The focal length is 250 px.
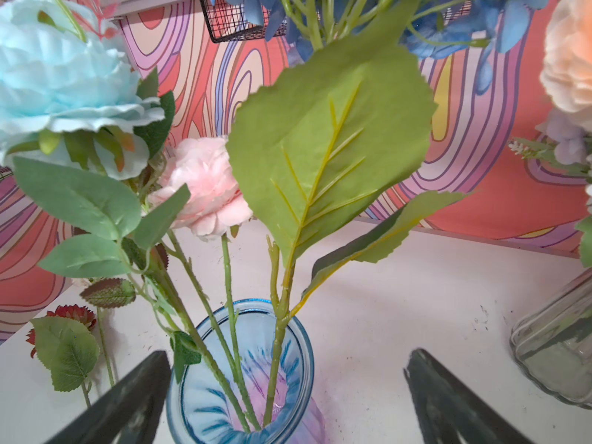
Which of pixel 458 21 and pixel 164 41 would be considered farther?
pixel 164 41

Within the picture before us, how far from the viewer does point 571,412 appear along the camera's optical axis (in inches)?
11.99

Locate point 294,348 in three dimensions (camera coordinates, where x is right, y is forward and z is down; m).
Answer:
(-0.002, 0.187, 0.089)

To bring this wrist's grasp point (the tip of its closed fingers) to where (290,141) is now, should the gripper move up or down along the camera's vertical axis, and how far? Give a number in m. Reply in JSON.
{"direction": "up", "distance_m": 0.088}

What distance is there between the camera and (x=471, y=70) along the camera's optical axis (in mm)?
403

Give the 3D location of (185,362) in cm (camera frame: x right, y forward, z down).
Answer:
(-8.0, 17.7, 9.5)

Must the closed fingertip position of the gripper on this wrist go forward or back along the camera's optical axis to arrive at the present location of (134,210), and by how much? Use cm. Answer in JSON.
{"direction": "forward", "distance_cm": 2.6}

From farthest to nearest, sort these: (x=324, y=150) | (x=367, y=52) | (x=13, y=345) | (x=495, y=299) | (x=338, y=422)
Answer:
(x=13, y=345), (x=495, y=299), (x=338, y=422), (x=324, y=150), (x=367, y=52)

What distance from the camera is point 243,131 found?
0.12 metres

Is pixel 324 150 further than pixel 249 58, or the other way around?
pixel 249 58

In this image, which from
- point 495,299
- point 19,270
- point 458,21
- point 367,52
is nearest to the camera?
point 367,52

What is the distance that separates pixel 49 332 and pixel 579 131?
2.311 ft

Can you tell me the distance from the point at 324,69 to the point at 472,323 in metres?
0.44

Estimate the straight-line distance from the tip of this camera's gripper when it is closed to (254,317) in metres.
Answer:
0.12

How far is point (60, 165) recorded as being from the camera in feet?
0.32

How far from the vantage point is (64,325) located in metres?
0.41

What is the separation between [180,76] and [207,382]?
26.54 inches

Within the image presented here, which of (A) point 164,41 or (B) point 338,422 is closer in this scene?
(B) point 338,422

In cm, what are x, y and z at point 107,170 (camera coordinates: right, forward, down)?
(-9.4, 12.1, -2.4)

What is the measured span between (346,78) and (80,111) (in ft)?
0.36

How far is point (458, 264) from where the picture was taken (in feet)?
1.56

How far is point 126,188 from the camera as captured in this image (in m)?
0.11

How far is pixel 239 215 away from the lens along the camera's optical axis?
15.8 centimetres

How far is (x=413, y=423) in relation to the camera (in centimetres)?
31.2

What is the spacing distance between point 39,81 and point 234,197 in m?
0.10

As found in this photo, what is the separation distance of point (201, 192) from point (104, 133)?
0.174ft

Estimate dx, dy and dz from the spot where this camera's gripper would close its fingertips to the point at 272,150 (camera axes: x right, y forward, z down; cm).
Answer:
(-0.8, 3.2, -8.4)
